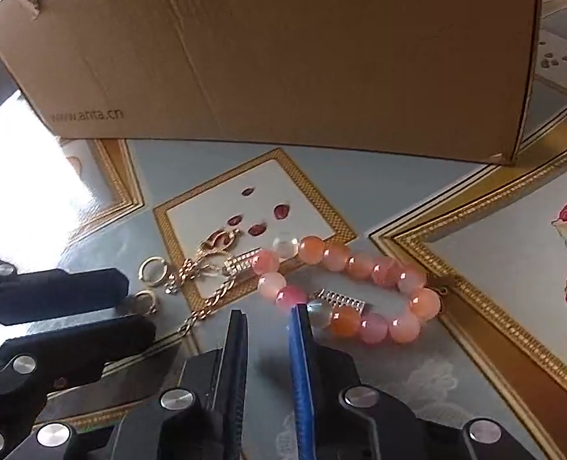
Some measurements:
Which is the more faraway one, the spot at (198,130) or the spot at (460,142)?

the spot at (198,130)

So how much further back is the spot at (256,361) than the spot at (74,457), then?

approx. 6.7 centimetres

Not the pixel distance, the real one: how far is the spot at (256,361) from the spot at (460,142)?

approx. 11.7 centimetres

